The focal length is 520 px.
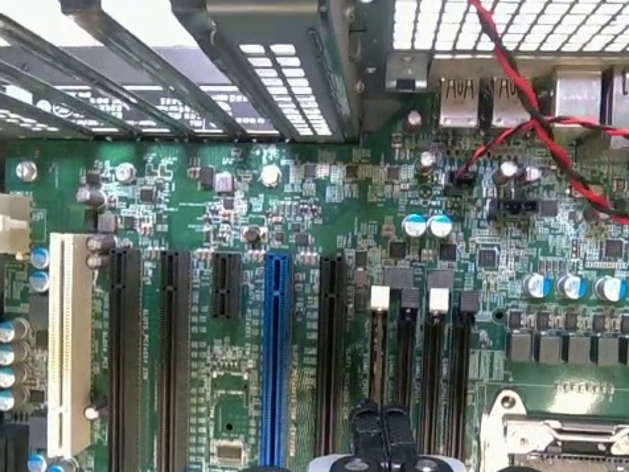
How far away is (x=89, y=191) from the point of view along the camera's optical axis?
0.200 meters

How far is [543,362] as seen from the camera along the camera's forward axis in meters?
0.182

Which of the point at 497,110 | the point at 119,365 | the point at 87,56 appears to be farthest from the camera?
the point at 119,365

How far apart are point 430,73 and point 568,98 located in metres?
0.045

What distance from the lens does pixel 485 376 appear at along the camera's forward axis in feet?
0.625

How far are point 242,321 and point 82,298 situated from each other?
0.204ft

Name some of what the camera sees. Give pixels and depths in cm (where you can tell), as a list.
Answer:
- red-black wire (575, 173)
- motherboard (312, 253): 20.0 cm

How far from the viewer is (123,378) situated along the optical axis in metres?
0.200

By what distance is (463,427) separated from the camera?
188 mm

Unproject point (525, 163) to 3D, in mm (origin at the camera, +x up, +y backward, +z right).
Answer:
(27, -191, 78)

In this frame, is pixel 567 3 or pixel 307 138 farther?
pixel 307 138

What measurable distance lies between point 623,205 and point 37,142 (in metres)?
0.228

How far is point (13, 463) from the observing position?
203 mm

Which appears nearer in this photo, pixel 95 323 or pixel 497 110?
pixel 497 110

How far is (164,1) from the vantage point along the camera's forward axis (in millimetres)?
100

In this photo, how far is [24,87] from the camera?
0.491ft

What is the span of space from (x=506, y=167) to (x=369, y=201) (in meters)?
0.051

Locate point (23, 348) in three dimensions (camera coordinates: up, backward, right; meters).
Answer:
(-0.046, -0.211, -0.118)
